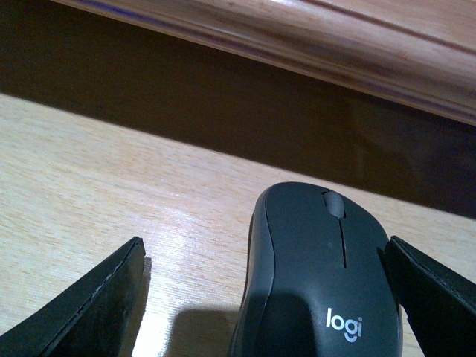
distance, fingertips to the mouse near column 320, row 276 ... 2.1 cm
